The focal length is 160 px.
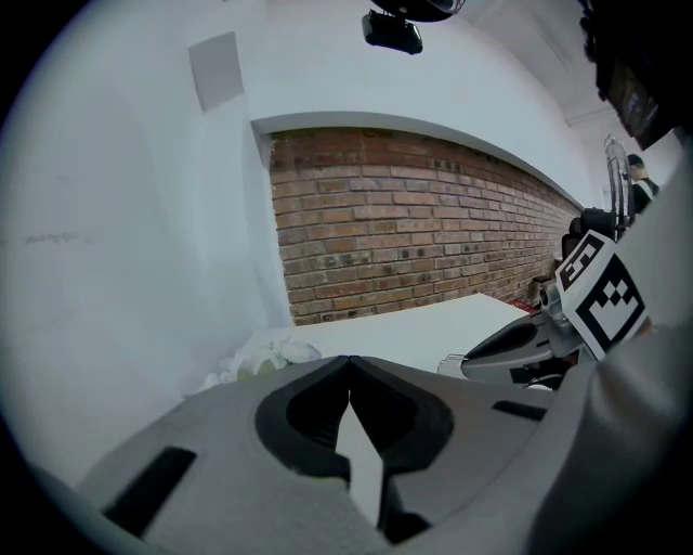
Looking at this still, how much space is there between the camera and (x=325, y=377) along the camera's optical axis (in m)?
0.078

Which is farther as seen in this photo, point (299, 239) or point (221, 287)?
point (299, 239)

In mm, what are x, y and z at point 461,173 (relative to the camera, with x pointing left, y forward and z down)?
(-586, 650, -525)

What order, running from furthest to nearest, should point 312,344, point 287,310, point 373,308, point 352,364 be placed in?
point 373,308 → point 287,310 → point 312,344 → point 352,364

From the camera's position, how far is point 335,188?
23.05 inches

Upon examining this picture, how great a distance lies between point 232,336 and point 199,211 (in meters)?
0.371

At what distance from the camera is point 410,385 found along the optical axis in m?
0.066

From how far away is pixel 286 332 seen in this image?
16.85 inches

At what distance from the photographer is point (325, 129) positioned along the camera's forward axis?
1.724 feet

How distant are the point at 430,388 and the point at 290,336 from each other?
1.326ft

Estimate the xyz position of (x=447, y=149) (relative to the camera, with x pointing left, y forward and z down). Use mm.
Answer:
(-502, 612, -636)

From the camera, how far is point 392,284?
701 mm

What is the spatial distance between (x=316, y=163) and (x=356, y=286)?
52.2 cm

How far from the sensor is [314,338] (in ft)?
1.273

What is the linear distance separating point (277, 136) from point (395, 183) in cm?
52.2

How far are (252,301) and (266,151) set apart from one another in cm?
56.1

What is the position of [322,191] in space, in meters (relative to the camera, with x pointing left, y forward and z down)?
(0.094, 0.580, -0.328)

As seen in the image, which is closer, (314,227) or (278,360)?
(278,360)

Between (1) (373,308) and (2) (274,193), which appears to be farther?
(1) (373,308)

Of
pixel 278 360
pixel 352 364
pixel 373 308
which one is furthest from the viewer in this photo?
pixel 373 308

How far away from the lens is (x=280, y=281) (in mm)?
606

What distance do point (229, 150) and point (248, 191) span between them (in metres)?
0.135

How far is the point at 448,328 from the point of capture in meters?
0.361
